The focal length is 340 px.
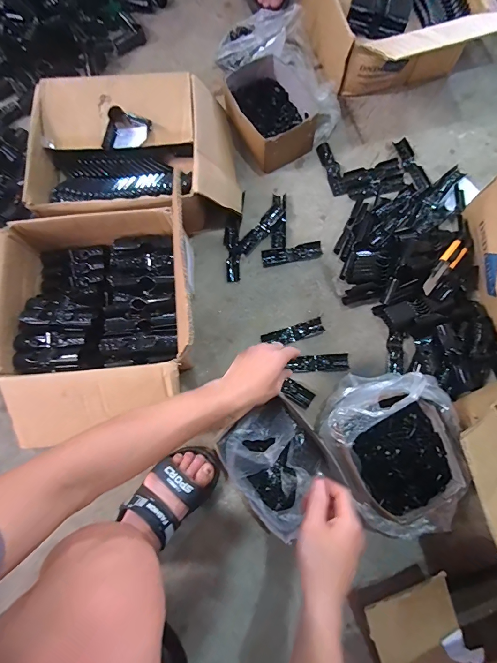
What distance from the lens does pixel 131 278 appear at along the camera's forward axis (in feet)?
2.126

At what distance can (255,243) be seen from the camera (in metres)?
0.751

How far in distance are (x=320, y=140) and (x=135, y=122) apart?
0.409 m

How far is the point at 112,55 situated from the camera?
86.2 cm

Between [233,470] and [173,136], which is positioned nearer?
[233,470]

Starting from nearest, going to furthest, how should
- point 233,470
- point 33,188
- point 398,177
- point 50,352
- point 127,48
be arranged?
point 233,470
point 50,352
point 33,188
point 398,177
point 127,48

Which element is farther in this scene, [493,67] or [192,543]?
[493,67]

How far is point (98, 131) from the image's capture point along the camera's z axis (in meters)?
0.712

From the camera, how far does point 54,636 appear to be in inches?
9.17

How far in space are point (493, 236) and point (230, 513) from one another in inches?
27.83

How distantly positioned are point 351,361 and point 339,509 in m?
0.316

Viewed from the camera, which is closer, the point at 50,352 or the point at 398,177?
the point at 50,352

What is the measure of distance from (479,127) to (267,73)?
505 mm

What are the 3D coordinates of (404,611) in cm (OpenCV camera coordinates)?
(24.4, 43.9, 54.1)

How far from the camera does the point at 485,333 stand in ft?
2.134

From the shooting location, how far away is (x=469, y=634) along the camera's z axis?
576 millimetres

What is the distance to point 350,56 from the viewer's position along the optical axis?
73.2cm

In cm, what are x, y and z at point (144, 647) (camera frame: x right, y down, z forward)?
(-7.8, 23.5, 25.7)

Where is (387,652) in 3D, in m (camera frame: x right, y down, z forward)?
(0.220, 0.510, 0.548)

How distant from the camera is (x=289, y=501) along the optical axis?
62.2 centimetres

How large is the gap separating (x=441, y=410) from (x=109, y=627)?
0.552m

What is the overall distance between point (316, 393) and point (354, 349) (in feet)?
0.384

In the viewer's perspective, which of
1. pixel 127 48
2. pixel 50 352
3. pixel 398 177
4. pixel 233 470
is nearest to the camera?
pixel 233 470
